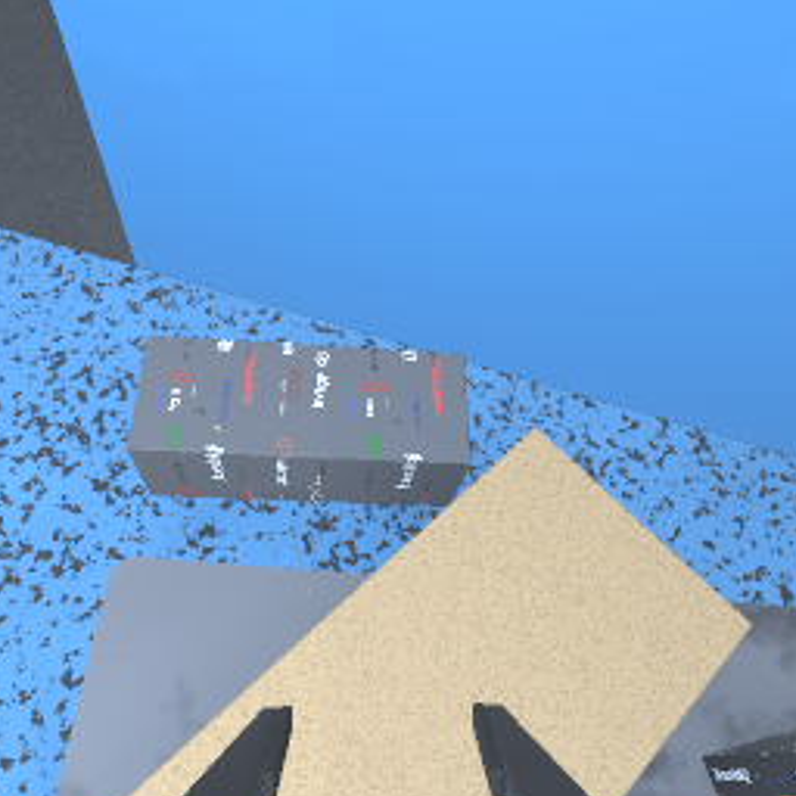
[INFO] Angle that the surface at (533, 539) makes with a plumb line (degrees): 90
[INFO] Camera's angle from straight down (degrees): 30
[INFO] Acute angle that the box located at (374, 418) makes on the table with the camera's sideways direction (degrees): 1
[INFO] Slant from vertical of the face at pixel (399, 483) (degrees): 0
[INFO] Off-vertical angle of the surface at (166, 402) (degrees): 90
